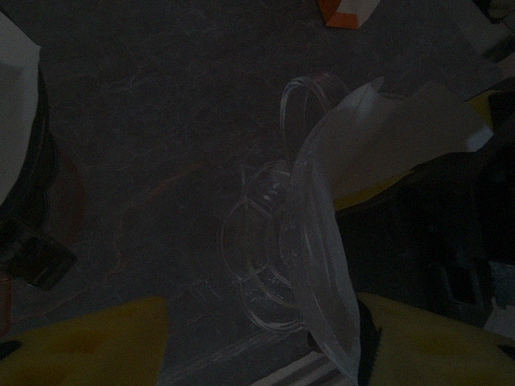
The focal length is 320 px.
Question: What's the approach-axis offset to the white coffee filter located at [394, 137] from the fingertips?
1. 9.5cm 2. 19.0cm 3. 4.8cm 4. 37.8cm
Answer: 3

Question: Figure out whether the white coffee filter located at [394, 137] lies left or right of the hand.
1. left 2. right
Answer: 2

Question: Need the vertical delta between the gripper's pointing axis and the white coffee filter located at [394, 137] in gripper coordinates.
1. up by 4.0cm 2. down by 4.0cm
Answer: 1

